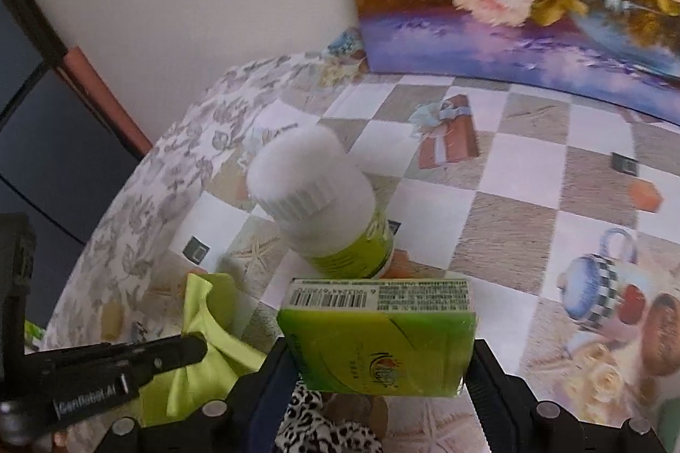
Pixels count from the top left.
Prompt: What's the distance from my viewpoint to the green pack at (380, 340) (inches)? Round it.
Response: 4 inches or so.

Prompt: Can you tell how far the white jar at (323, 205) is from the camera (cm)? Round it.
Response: Roughly 15 centimetres from the viewpoint.

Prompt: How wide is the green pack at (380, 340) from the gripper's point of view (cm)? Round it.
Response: I'd estimate 6 centimetres.

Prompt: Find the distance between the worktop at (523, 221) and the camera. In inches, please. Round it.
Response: That's 8 inches.

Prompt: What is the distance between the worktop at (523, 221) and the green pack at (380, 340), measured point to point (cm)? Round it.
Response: I get 15 centimetres.

